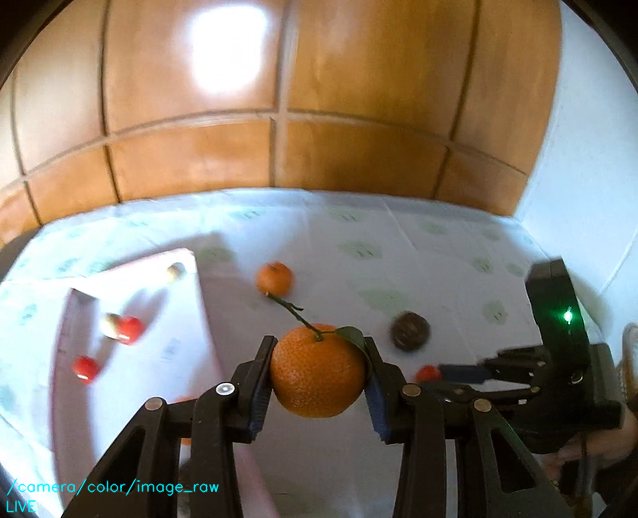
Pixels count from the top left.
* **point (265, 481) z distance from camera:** 130mm
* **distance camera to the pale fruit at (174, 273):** 248mm
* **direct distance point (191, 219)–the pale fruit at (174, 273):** 149mm
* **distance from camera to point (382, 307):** 278mm
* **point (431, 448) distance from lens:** 49mm
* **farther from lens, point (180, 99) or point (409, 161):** Point (409, 161)
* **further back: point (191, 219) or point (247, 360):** Point (191, 219)
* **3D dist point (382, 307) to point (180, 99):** 489mm
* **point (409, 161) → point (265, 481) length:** 586mm
